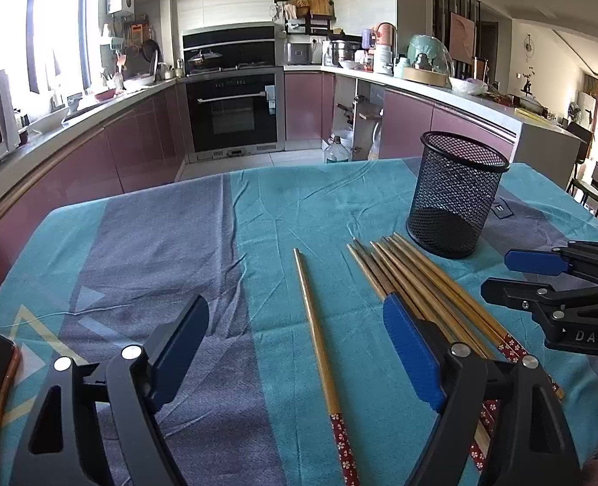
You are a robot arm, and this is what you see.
Can you tell how far the surface at (417, 243) is from the camera? Roughly is fine.
roughly 227 millimeters
Does the camera see the tablecloth at (153, 227) at a greater distance than the surface at (301, 27)? Yes or no?
no
closer one? the surface at (467, 400) / the surface at (357, 413)
the surface at (467, 400)
does the surface at (279, 61) exceed 1000 millimeters in distance from the camera
Yes or no?
yes
At what distance from the camera does the surface at (145, 335) appear? Roughly is fine.
roughly 148 millimeters
what is distance of the surface at (289, 219) to the camera
Roughly is fine.
roughly 253 millimeters
how far away is the surface at (145, 335) from the surface at (417, 243)
Roughly is fine.
roughly 229 millimeters
What's the spatial distance between the surface at (279, 61) and the tablecloth at (153, 227)? Roughly is fine.
roughly 2528 millimeters
